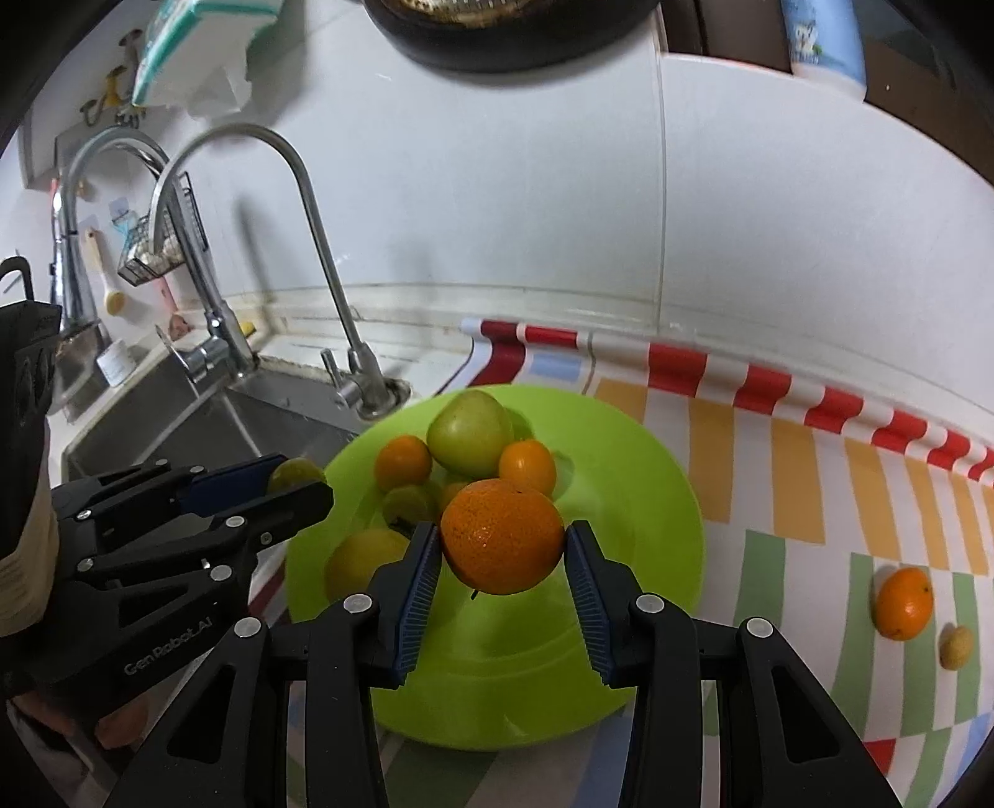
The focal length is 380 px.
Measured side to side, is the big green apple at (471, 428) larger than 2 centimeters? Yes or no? Yes
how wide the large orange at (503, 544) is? 3.8 centimeters
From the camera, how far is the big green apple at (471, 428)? 20.4 centimeters
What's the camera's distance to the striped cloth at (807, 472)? 19.7 centimeters
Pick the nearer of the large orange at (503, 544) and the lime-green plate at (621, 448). The large orange
